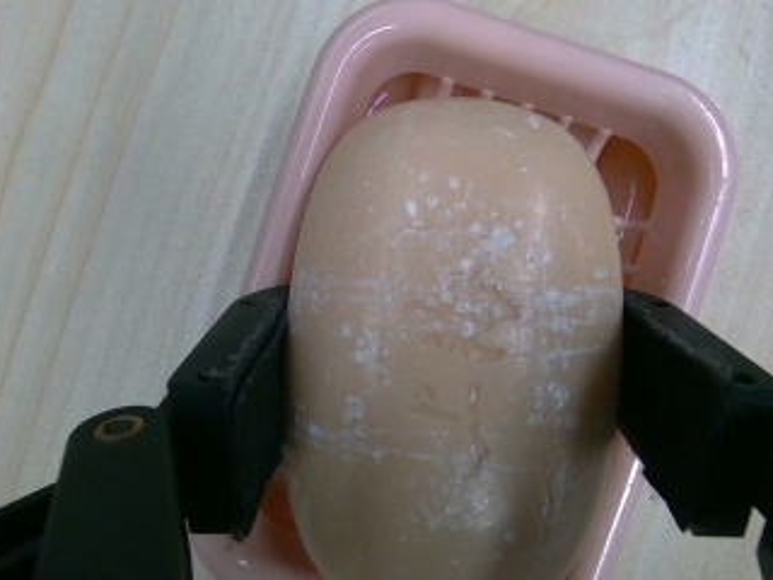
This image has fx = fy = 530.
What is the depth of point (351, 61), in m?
0.103
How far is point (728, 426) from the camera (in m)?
0.066
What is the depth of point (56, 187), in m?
0.131
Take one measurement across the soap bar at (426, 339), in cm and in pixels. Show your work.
Physical span ≈ 5.2 cm
Edge pixels: (288, 339), (619, 339)
Span in the image = 619 − 288 = 331 px
